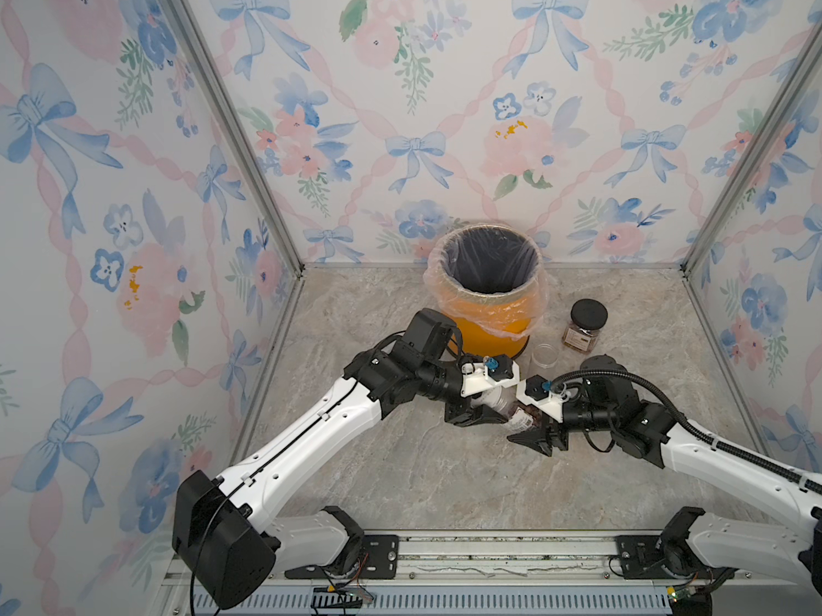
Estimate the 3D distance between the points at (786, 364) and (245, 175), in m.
1.317
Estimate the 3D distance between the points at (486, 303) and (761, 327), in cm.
67.9
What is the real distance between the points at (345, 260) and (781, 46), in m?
1.154
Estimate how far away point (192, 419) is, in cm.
80.4
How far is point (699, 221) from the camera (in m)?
1.150
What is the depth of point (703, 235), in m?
1.165
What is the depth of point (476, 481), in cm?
84.9
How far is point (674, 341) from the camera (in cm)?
107.2
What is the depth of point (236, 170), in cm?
97.0
